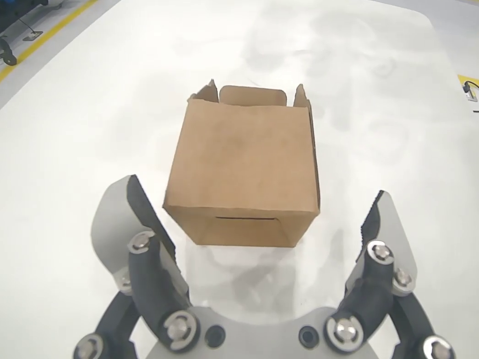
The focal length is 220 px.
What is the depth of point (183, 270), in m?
0.166
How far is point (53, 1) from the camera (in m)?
1.744
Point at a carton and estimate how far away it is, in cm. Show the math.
Location: (246, 162)
Edges: (172, 162), (316, 166)
Size in the image = sqrt((316 - 172)^2 + (166 - 162)^2) = 144 px
Physical size: about 7.6 cm
Depth = focal length * physical size / size in the image = 220 * 7.6 / 144 = 11.6 cm
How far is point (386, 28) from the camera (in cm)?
37.7
